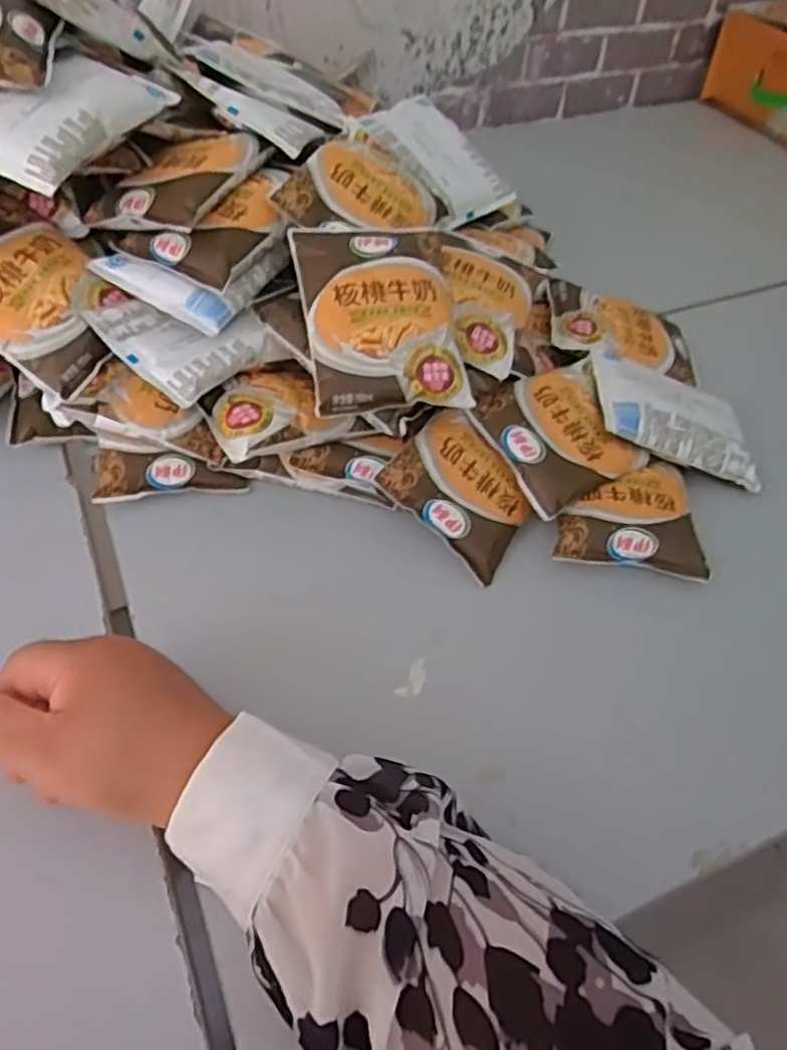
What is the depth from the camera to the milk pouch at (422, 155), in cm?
61.7
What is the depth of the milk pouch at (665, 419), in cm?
52.9
